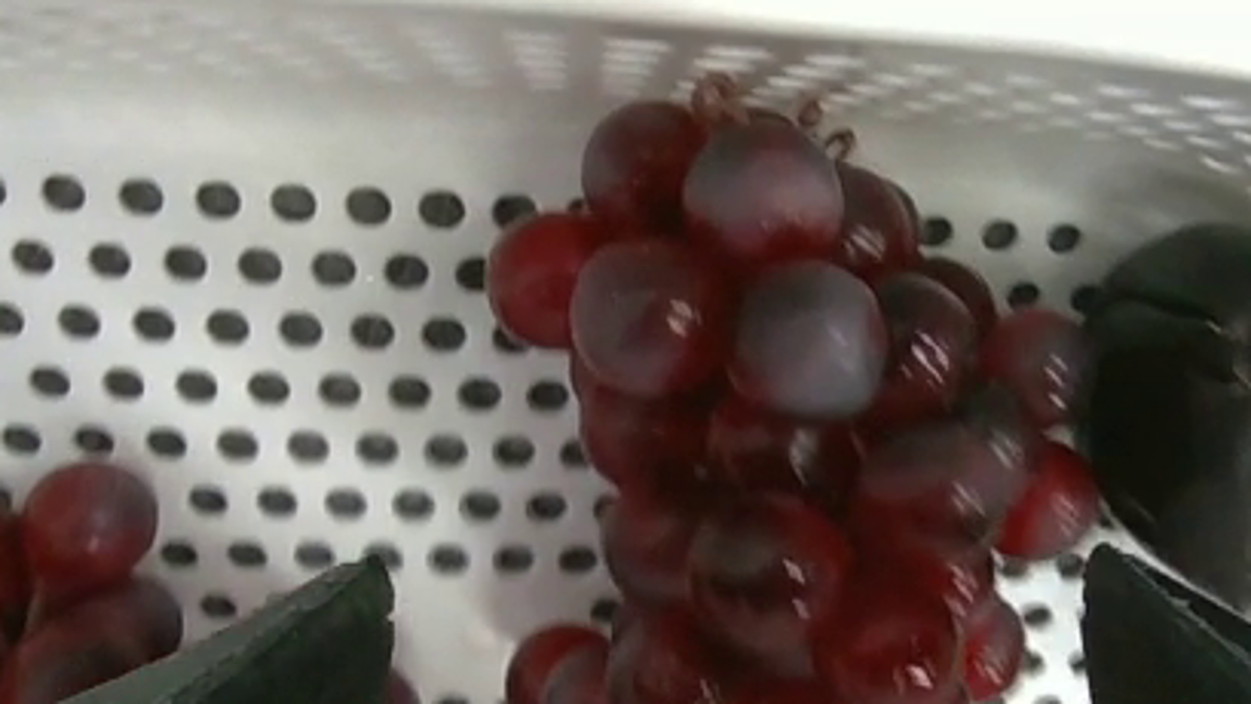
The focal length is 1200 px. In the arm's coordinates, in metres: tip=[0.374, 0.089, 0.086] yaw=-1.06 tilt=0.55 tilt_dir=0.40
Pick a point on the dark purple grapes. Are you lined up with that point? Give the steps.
Dark purple grapes: pixel (763, 463)
Where the gripper would land: (734, 576)
Offset right in the image ~ 0.004 m
Offset up in the image ~ 0.011 m
Image right, in the arm's axes = (cos(yaw), sin(yaw)) = (cos(-1.06), sin(-1.06)) = (0.489, -0.872)
Image up, in the arm's axes = (-sin(yaw), cos(yaw)) = (0.872, 0.489)
Move = offset right * image right + offset up * image up = 0.004 * (0.489, -0.872) + 0.011 * (0.872, 0.489) = (0.012, 0.002) m
Goal = tip + move = (0.374, 0.089) + (0.012, 0.002) = (0.386, 0.091) m
Distance to move = sqrt(0.012**2 + 0.002**2) = 0.012 m
Lined up (within 0.02 m)? 0.012 < 0.02, so yes
